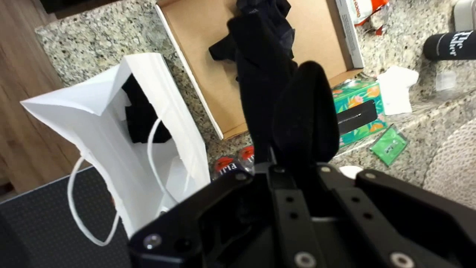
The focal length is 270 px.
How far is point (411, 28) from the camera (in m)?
0.73
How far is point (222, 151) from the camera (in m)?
0.69
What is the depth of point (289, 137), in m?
0.14
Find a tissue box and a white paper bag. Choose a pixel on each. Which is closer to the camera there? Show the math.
Tissue box: pixel (357, 98), depth ≈ 63.7 cm
White paper bag: pixel (84, 105), depth ≈ 31.0 cm
Compare the depths: 31.0 < 63.7
Answer: white paper bag
